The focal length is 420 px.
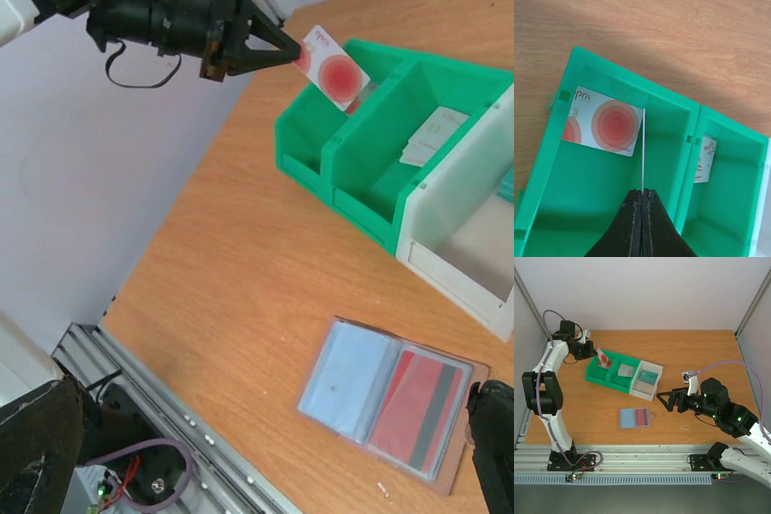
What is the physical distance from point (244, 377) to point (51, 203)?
0.453 m

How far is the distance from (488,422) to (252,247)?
1.616 ft

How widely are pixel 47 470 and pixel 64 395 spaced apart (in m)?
0.014

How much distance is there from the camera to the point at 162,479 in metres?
0.468

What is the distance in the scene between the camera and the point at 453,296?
332mm

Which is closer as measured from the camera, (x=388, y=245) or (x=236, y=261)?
(x=388, y=245)

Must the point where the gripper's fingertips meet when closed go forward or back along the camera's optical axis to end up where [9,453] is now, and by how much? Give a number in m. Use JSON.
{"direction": "back", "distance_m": 0.024}

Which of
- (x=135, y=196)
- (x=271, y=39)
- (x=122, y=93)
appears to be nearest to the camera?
(x=271, y=39)

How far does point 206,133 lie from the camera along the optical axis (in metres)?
0.843

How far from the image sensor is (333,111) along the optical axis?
0.551 meters

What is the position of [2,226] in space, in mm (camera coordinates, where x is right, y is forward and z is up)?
(-396, 664, 48)

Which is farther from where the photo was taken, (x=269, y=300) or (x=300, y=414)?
(x=269, y=300)

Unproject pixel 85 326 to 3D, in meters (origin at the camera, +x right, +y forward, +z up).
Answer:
(-0.314, 0.778, -0.126)

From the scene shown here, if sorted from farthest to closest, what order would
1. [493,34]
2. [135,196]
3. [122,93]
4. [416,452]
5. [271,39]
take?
[135,196] > [122,93] > [493,34] > [271,39] > [416,452]

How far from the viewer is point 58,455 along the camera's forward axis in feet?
0.284

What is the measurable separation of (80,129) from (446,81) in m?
0.559

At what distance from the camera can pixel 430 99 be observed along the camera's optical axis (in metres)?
0.451

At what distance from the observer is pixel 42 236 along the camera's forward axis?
705mm

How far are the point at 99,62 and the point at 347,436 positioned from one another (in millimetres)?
664

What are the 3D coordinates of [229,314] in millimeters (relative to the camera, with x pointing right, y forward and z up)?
(-34, 537, -73)

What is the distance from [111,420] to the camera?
48.4 centimetres

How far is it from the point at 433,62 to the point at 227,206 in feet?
1.137

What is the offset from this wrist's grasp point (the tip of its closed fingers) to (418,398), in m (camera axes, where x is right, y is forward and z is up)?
(0.129, 0.247, -0.084)

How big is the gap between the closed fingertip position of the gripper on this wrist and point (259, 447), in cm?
36.3

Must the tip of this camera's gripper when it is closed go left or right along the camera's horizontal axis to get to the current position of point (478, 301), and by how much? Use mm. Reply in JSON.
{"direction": "right", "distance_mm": 165}

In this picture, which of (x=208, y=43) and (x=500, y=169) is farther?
(x=208, y=43)

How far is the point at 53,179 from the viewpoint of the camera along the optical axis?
0.691m
